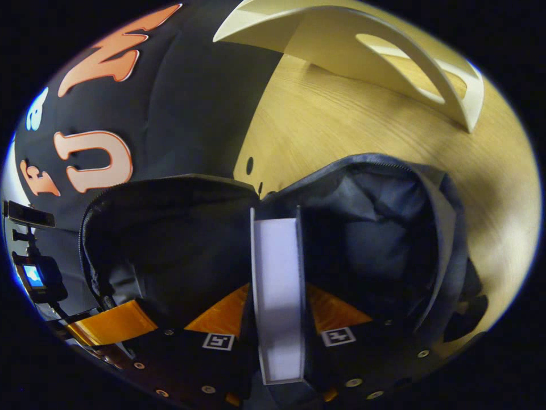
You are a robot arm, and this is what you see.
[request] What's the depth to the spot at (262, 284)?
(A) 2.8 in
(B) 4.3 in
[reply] B
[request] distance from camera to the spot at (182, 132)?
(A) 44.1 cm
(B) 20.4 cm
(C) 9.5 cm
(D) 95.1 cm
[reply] A
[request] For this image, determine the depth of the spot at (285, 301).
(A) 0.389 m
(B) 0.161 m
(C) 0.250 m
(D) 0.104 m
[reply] D
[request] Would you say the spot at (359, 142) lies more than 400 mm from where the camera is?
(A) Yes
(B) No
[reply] B
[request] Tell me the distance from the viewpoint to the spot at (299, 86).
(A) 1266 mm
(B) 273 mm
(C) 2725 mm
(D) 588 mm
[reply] B
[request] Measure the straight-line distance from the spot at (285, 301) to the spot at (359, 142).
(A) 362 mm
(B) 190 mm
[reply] B
